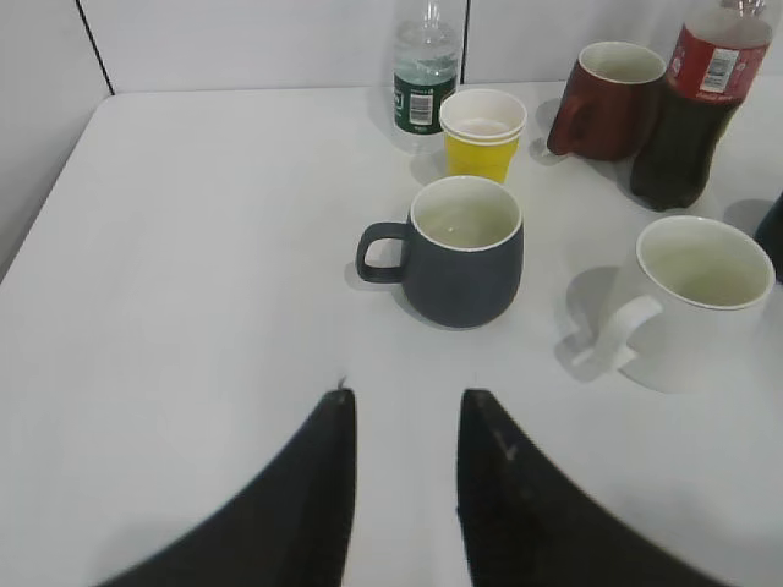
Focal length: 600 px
With 8 inches more along my pointing direction, would I still be short of the gray cup? Reply YES or NO.

YES

Operator question: is the gray cup on the right of the gripper? Reply YES or NO.

YES

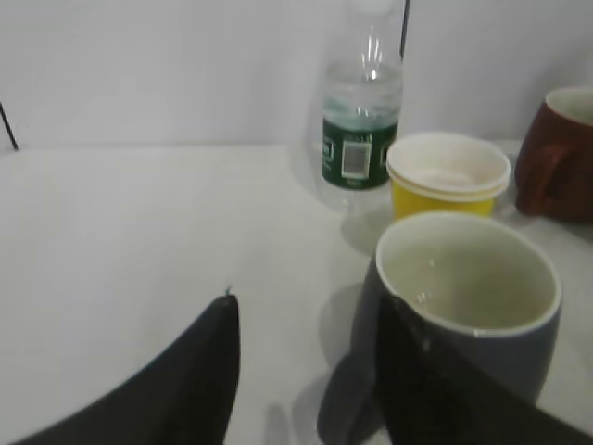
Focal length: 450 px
With 2 inches more along my pointing direction, would I still be short of the gray cup at pixel x=464, y=306? Reply YES or NO.

YES

Operator question: is the gray cup at pixel x=464, y=306 on the right of the gripper? Reply YES or NO.

YES

